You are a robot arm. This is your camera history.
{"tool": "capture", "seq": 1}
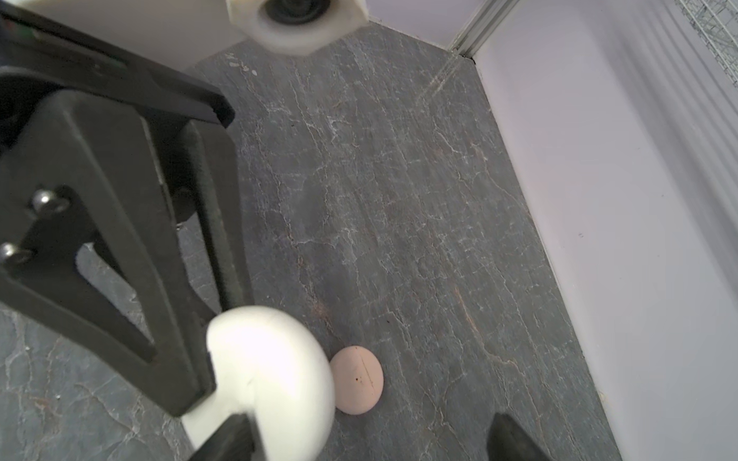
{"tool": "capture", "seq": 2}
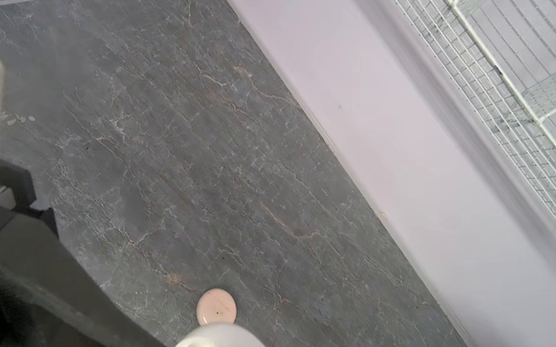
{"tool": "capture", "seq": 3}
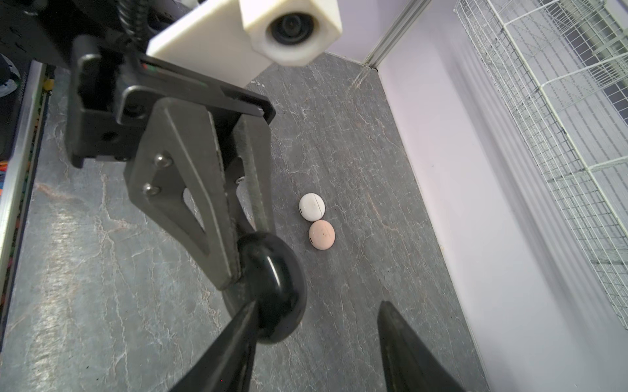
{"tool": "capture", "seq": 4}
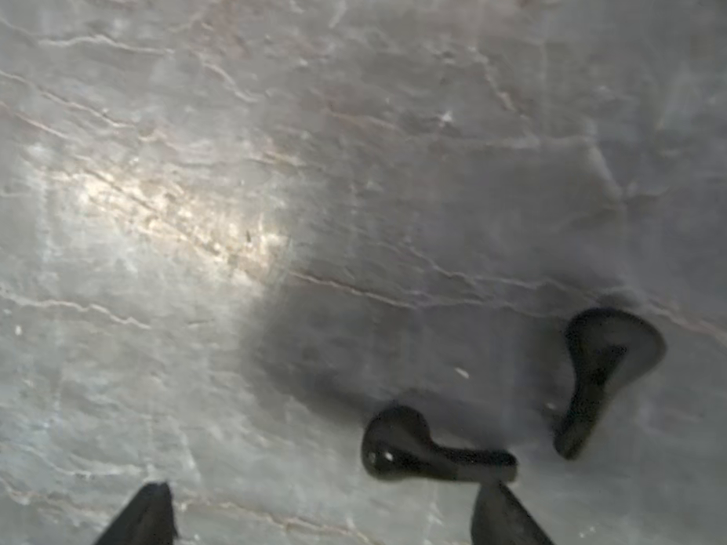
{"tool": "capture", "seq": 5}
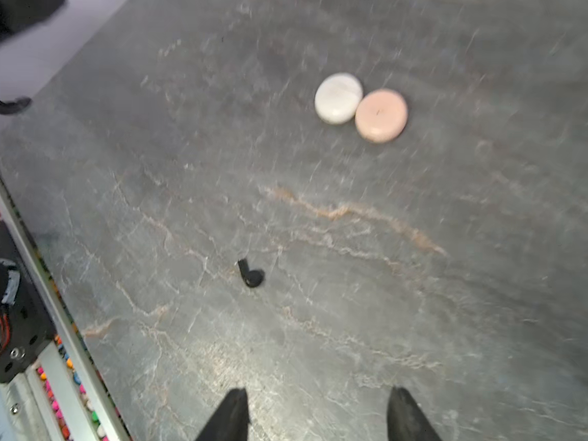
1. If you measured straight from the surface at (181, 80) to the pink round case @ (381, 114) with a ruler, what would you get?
0.278m
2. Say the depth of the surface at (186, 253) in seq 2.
0.407m
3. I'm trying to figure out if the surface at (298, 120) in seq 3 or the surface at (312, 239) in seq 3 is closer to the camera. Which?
the surface at (312, 239) in seq 3
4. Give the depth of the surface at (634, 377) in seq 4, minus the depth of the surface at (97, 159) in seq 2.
-0.295m
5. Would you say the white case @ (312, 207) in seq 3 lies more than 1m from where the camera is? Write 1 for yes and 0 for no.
0
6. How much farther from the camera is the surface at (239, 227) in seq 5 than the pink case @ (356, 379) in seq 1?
0.071m
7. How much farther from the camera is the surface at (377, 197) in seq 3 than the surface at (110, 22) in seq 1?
0.423m
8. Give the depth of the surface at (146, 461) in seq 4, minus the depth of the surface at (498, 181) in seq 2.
-0.364m
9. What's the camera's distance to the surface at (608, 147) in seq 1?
0.486m
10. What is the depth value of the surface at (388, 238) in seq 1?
0.389m
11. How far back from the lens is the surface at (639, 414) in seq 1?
0.429m
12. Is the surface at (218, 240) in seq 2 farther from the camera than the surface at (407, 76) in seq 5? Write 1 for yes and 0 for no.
1
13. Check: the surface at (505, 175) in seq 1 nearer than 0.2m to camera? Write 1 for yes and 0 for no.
0
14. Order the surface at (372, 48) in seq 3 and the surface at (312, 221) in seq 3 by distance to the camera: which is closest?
the surface at (312, 221) in seq 3
